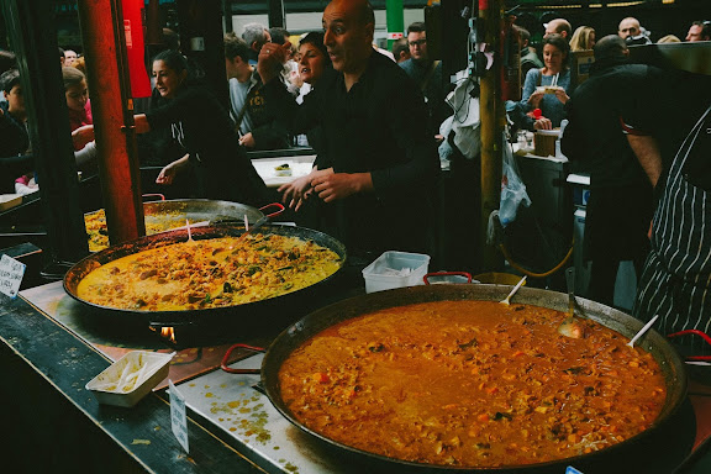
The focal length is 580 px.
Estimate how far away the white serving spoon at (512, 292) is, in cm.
226.7
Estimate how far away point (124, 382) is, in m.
1.80
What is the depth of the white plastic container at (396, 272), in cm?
252.5
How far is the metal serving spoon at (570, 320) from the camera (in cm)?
202.9
